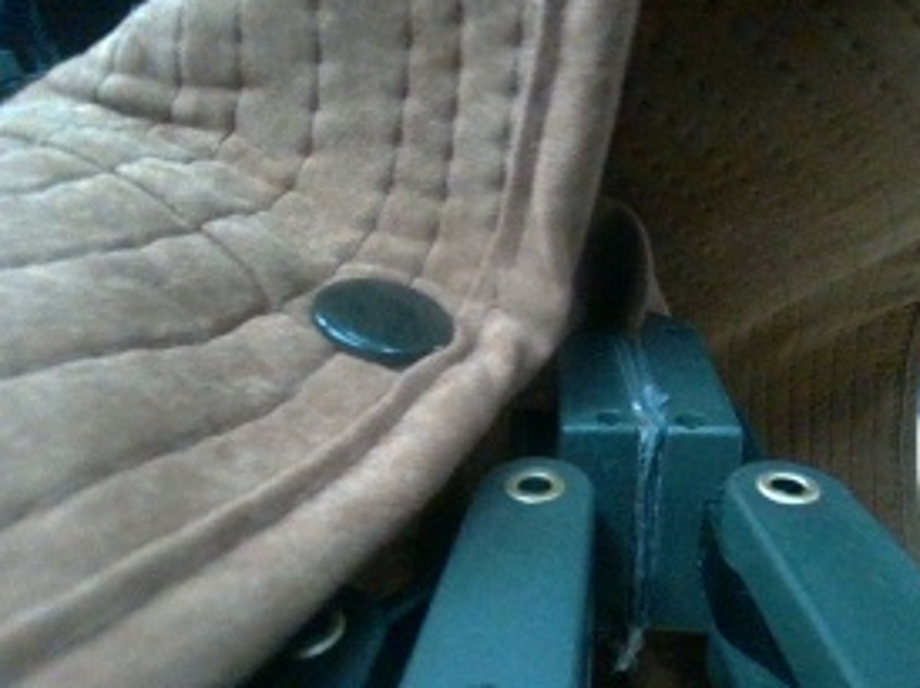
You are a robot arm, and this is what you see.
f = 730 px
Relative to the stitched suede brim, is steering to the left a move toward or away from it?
toward
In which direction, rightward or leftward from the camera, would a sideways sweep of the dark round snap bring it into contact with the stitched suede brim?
leftward
